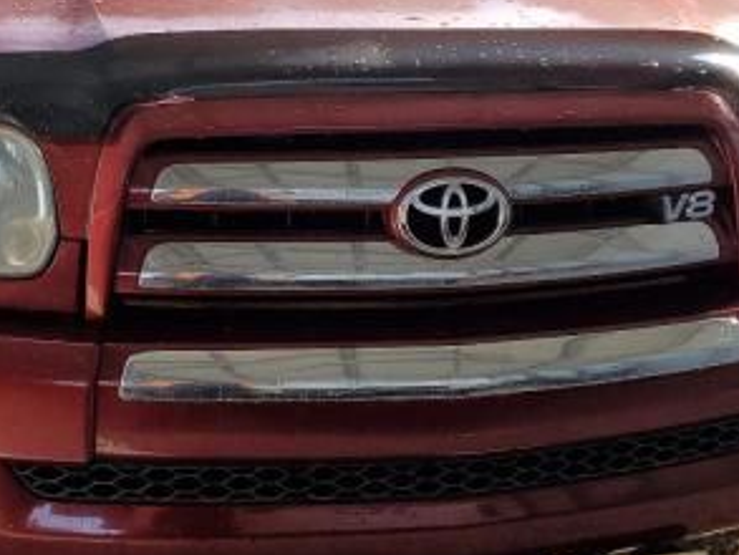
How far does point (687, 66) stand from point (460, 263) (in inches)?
18.1

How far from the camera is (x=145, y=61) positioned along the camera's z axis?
1.79 m

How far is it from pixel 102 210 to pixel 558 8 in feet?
2.69

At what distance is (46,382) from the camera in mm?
1768

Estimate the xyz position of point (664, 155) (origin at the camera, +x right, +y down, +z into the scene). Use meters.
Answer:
(0.44, -0.18, 1.97)

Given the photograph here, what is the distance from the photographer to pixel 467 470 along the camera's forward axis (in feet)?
6.37

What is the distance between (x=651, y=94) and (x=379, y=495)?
0.71 metres

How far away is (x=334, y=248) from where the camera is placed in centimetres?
185

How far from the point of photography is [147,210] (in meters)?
1.81

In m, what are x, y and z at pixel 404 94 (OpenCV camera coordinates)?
(0.05, -0.25, 1.81)

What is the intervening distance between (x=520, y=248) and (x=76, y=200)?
0.63 metres

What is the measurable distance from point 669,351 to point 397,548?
49cm

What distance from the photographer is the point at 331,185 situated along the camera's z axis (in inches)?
71.8

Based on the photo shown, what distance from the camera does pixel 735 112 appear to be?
199 centimetres

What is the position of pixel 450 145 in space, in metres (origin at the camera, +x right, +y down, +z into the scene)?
(0.11, -0.19, 1.86)

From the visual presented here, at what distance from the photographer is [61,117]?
5.83ft

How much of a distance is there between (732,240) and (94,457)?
3.30 feet

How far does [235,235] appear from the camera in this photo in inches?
72.0
